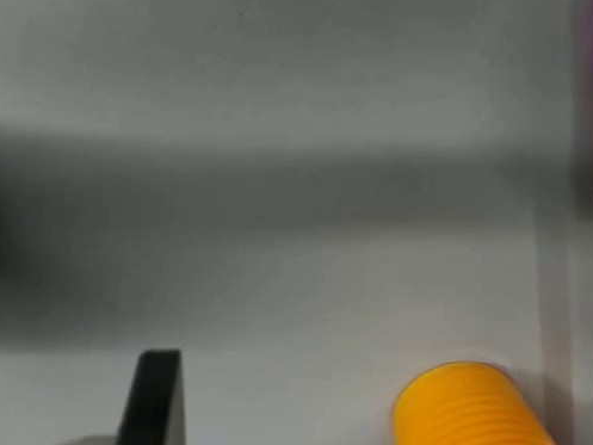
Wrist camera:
camera depth of pixel x=130, y=227 ... 13.1 inches
pixel x=456, y=387 z-depth ... 14.5 inches
est. distance pixel x=130, y=227 to pixel x=377, y=261 ... 3.9 inches
true distance pixel x=50, y=155 to pixel x=284, y=351 ... 5.1 inches
closer to camera (pixel x=50, y=155 vs pixel x=284, y=351) ... pixel x=50, y=155
range to pixel x=19, y=285 ... 13.4 inches
